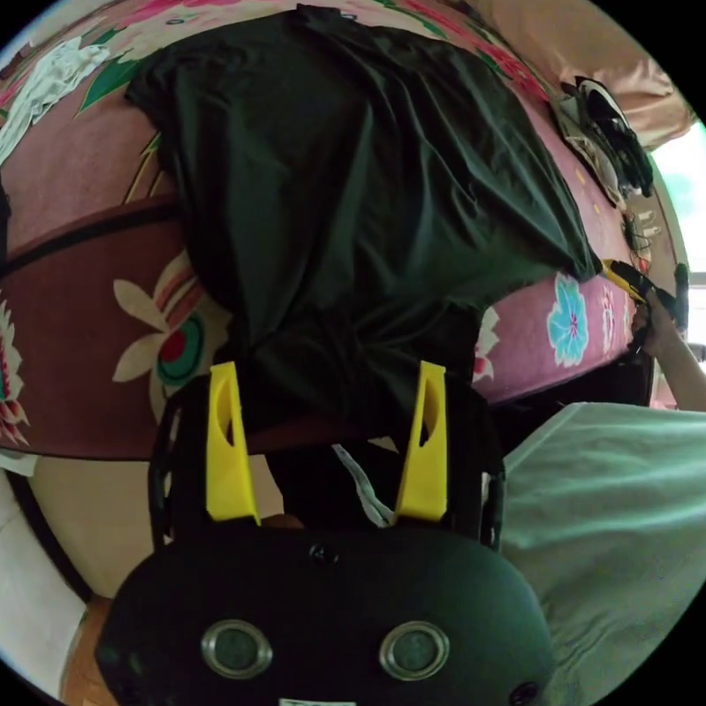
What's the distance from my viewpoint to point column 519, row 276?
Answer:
269 millimeters
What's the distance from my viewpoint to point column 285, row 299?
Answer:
176 millimeters
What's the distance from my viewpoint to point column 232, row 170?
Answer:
150 millimeters
